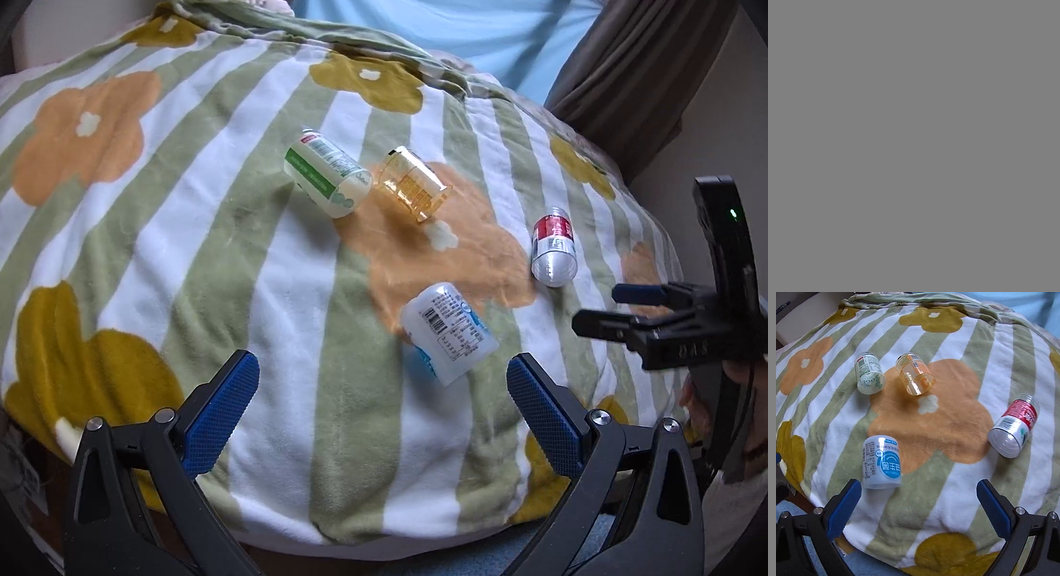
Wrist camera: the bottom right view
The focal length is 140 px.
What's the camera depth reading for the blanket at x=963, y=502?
The camera is 192 mm from the blanket at x=963, y=502.
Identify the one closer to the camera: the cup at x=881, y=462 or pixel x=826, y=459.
It looks like the cup at x=881, y=462 is nearer.
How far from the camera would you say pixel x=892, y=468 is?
Roughly 186 mm.
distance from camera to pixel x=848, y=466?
That's 243 mm.
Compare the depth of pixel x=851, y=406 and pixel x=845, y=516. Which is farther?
Pixel x=851, y=406, it's more distant.
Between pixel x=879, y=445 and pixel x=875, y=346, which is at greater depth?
Probably pixel x=875, y=346.
